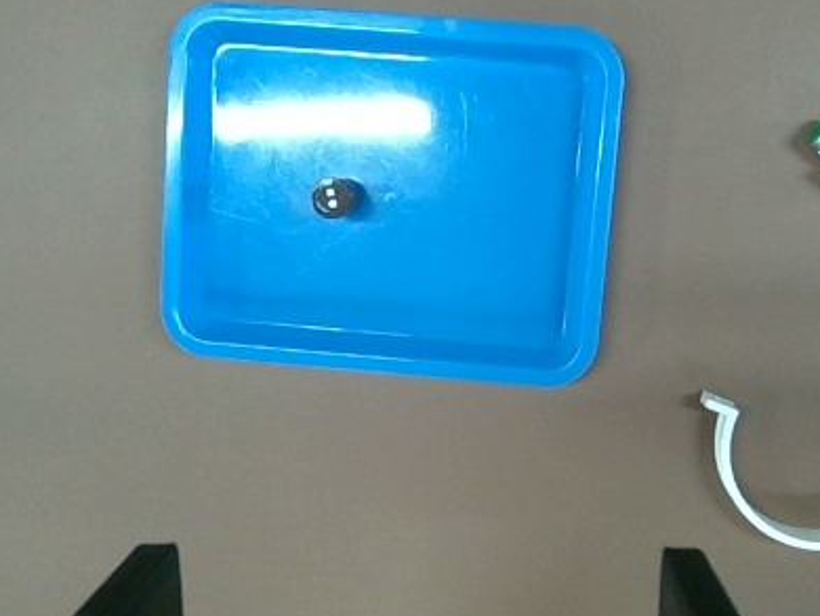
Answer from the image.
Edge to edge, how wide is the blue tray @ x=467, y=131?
33.4 centimeters.
